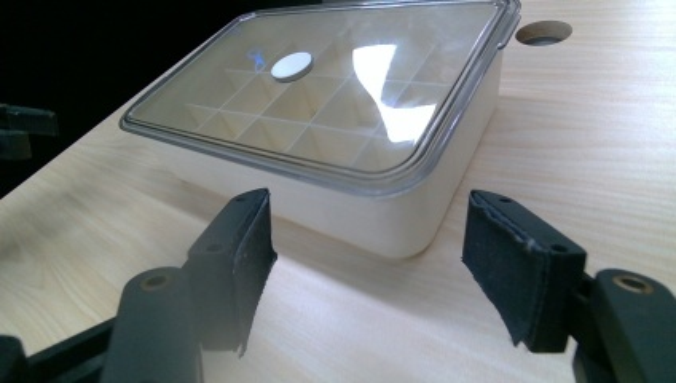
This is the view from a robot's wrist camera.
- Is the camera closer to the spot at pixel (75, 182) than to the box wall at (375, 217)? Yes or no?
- No.
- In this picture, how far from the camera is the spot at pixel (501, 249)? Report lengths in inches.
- Roughly 3.2 inches.
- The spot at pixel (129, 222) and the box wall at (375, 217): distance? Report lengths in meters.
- Roughly 0.271 meters.
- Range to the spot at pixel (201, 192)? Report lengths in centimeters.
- Roughly 33.6 centimeters.
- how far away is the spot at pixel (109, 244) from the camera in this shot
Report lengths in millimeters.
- Roughly 327 millimeters.
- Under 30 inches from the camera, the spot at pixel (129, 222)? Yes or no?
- Yes.
